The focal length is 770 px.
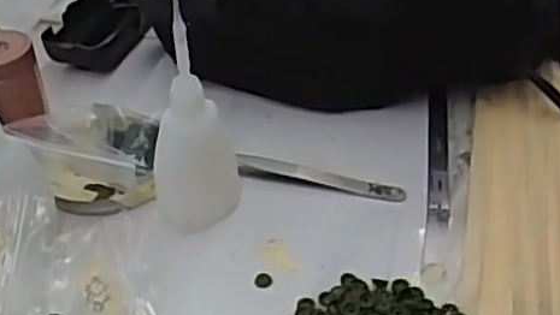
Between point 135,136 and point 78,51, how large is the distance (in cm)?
10.4

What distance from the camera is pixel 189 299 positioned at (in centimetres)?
35.1

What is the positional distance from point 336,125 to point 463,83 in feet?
0.28

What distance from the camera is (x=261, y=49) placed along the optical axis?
0.46 m

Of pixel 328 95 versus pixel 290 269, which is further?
pixel 328 95

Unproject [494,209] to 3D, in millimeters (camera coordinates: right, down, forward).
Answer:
(110, 27, 398)

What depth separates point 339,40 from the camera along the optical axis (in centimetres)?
44.5

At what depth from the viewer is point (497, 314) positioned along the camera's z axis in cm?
34.3

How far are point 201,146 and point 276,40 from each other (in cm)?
11.3

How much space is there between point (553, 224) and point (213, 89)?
0.735 feet

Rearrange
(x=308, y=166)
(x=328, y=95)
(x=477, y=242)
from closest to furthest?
(x=477, y=242), (x=308, y=166), (x=328, y=95)

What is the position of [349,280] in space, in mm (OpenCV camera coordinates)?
(33, 58, 360)

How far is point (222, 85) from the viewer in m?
0.50

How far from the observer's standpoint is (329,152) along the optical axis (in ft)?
1.46

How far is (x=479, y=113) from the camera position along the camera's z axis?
18.10 inches

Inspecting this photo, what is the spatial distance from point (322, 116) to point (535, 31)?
0.14m

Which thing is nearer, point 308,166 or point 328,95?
point 308,166

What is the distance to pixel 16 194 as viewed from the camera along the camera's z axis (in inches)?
13.60

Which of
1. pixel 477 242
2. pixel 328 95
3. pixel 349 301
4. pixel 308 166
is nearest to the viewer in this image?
pixel 349 301

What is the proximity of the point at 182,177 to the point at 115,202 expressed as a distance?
5.2 centimetres

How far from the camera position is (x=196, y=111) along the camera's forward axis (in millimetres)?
364

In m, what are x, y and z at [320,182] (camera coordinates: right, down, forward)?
(0.022, 0.013, 0.420)
